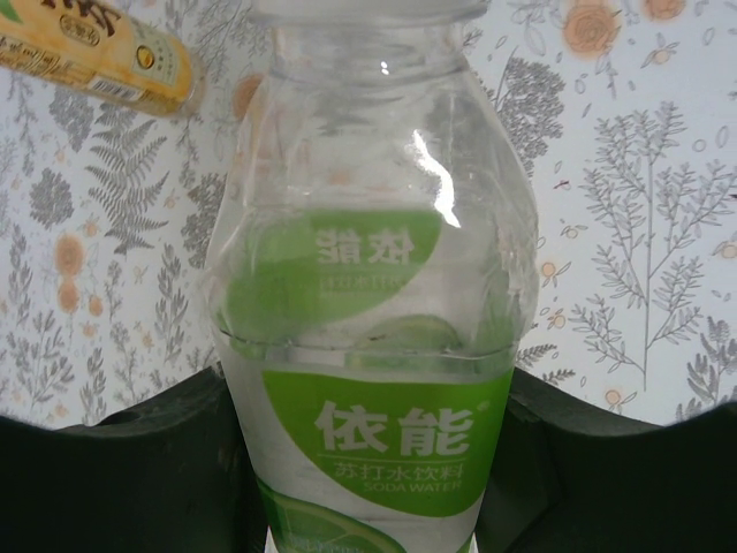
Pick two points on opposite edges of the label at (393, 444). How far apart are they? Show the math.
Actual size ≈ 3.6 cm
Opposite edges: (296, 444), (495, 444)
Size in the image = 495 − 296 = 199 px
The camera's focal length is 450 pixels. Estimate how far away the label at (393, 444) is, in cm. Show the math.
Distance = focal length × actual size / size in the image = 450 × 3.6 / 199 = 8.1 cm
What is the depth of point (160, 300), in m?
0.404
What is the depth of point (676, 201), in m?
0.261
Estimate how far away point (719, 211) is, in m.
0.254
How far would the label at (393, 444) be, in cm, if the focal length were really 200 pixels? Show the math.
Distance = focal length × actual size / size in the image = 200 × 3.6 / 199 = 3.6 cm
